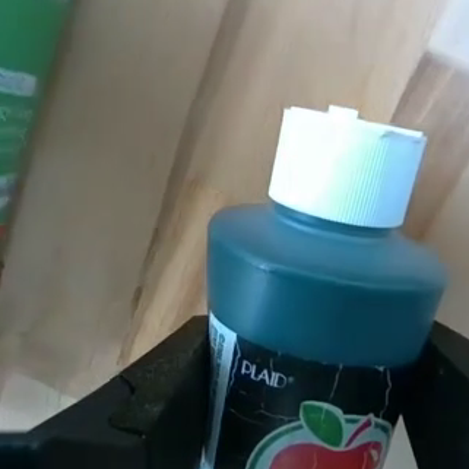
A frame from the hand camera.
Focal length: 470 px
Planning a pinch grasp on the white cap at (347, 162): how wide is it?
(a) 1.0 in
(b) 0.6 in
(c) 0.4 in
a

